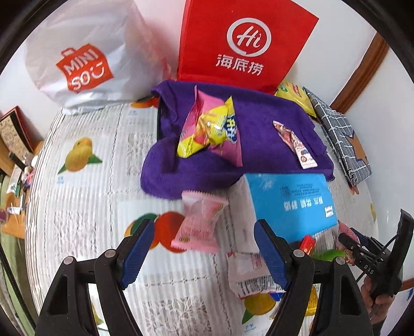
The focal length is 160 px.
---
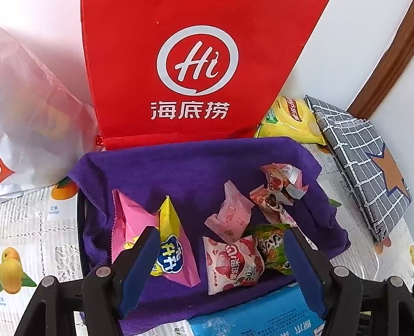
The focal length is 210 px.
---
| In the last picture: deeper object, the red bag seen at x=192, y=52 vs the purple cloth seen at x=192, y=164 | The purple cloth. |
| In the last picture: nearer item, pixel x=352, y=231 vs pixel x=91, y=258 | Pixel x=91, y=258. |
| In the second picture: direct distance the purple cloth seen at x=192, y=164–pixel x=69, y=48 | 25.9 centimetres. |
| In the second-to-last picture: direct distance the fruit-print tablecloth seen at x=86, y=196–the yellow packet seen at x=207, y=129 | 18.9 centimetres. |
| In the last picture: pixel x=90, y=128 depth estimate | 26.8 centimetres. |
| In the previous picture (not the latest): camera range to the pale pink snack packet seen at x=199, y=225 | 16.8 centimetres. |
